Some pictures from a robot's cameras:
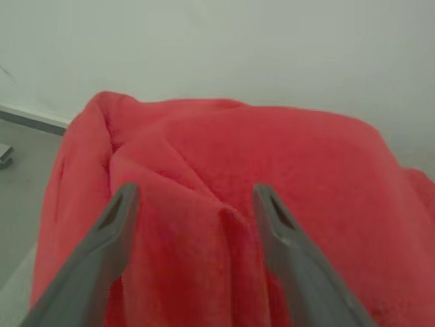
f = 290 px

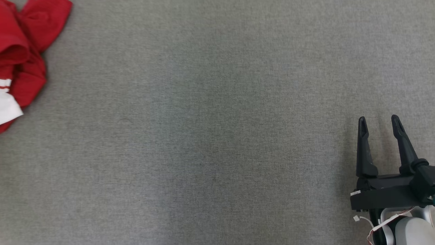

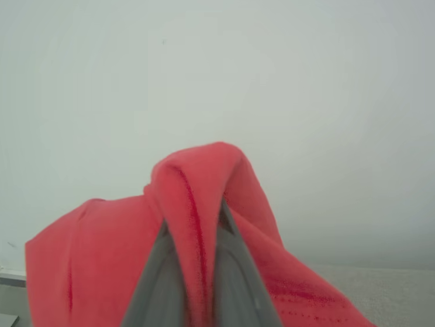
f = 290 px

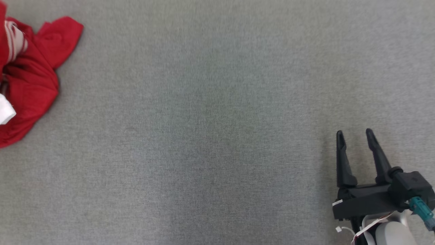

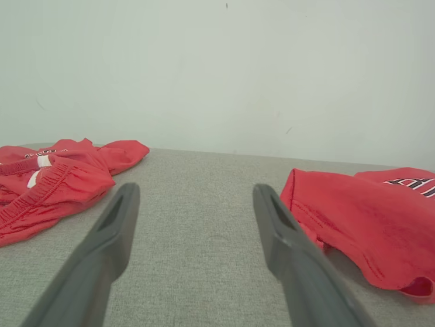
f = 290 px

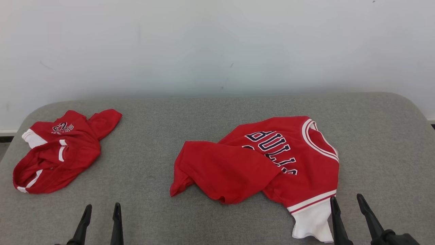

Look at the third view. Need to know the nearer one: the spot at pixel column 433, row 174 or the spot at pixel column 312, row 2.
The spot at pixel column 312, row 2.

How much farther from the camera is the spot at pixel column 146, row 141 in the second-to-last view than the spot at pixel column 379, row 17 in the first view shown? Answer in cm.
33 centimetres.

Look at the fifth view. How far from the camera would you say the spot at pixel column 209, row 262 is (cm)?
26 centimetres.

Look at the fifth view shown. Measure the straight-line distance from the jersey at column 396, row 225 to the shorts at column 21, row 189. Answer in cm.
39 centimetres.

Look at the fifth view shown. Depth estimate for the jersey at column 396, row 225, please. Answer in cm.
29 centimetres.

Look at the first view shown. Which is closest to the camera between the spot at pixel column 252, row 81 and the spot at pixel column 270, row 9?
The spot at pixel column 270, row 9.

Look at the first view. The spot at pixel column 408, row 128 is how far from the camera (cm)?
44 centimetres.

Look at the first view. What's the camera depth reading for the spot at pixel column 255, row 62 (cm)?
45 centimetres.

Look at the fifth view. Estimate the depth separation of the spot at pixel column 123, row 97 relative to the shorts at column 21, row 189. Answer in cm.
36 centimetres.

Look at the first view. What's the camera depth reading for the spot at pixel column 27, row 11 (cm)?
50 centimetres.

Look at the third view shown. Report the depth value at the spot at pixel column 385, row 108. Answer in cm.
40 centimetres.

